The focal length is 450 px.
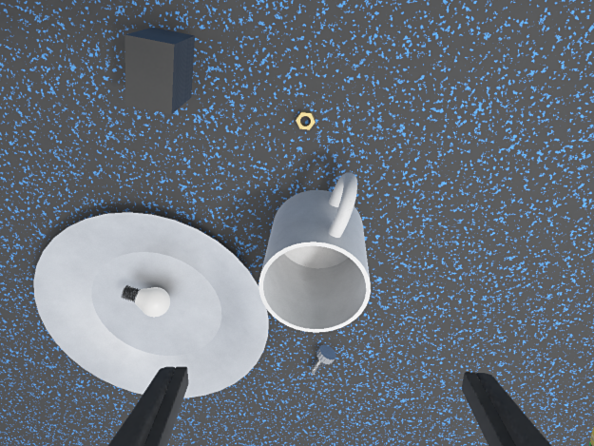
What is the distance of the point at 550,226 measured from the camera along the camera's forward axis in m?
0.380

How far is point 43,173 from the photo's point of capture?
1.275ft

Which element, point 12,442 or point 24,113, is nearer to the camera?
point 24,113

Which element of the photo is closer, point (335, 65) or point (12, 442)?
point (335, 65)

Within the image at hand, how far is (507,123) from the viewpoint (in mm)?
341

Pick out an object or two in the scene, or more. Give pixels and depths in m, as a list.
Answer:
- mug (316,272): 0.406 m
- nut (301,124): 0.347 m
- block (159,69): 0.291 m
- plate (135,342): 0.473 m
- bulb (148,300): 0.413 m
- bolt (324,357): 0.445 m

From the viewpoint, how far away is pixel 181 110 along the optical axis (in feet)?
1.160

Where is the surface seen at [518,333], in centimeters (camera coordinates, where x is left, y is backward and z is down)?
(-21.6, -43.7, 10.8)

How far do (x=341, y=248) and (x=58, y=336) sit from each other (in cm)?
32.7

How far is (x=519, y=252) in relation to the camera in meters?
0.394

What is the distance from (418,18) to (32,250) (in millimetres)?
395

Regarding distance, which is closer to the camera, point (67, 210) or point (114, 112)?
point (114, 112)

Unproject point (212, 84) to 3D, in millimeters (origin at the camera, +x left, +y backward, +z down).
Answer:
(65, -342, -106)

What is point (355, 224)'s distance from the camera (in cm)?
35.4

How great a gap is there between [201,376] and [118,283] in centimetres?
13.2

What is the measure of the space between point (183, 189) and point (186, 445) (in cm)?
35.1

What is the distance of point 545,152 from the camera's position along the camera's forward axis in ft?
1.146

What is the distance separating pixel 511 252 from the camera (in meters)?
0.394
